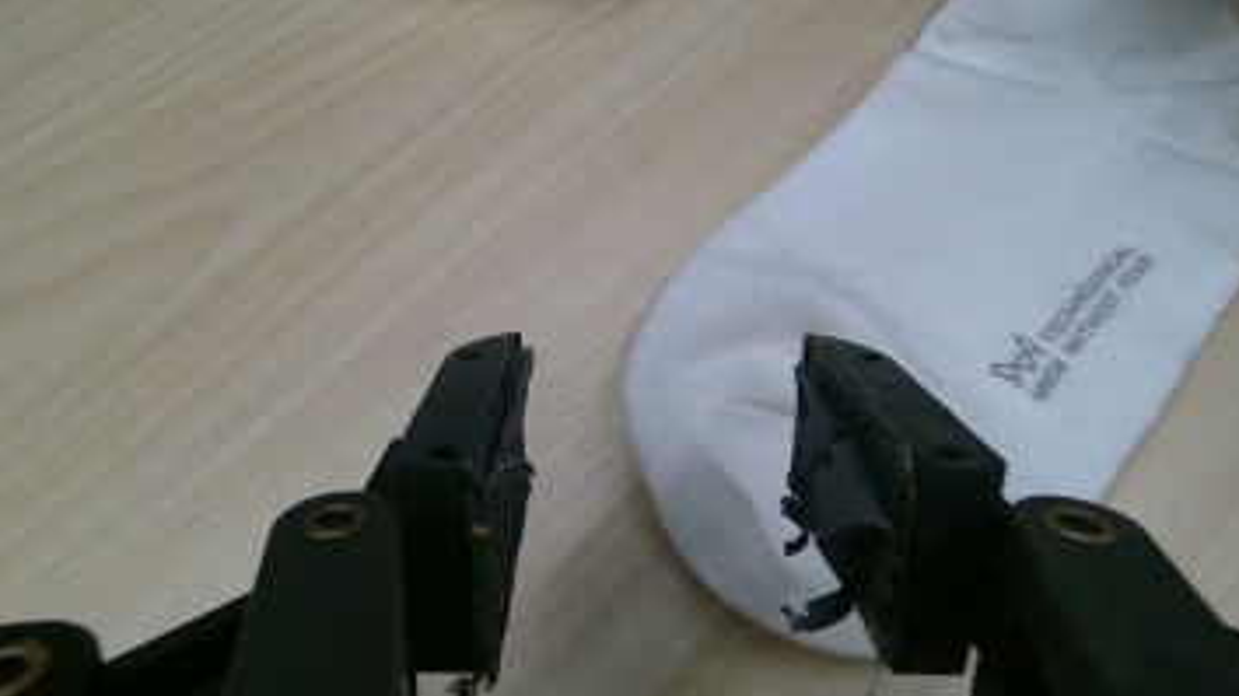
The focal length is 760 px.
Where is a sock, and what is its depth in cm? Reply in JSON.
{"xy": [1016, 229], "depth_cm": 15.2}
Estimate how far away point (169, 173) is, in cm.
17.3
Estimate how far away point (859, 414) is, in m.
0.083
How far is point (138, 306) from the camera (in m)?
0.154
